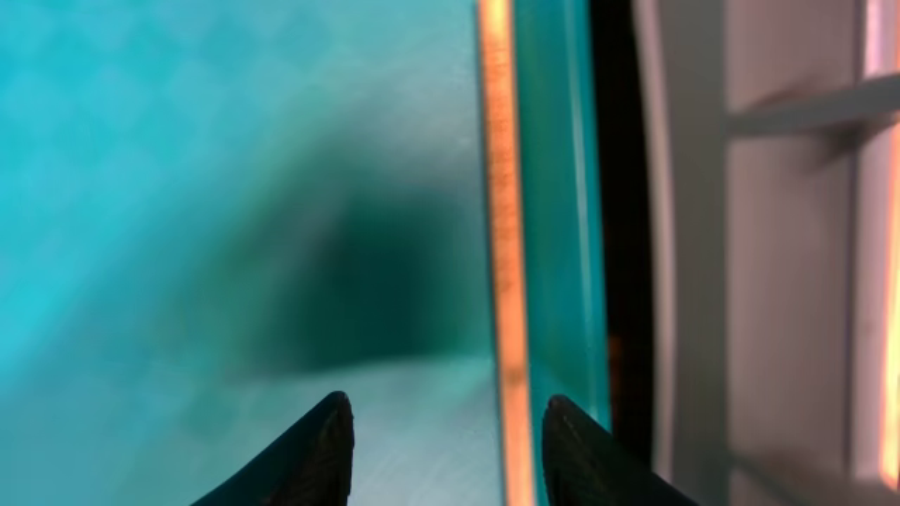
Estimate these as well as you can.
**Give a pixel on a teal tray, and its distance along the optical axis in m.**
[211, 167], 0.111 metres

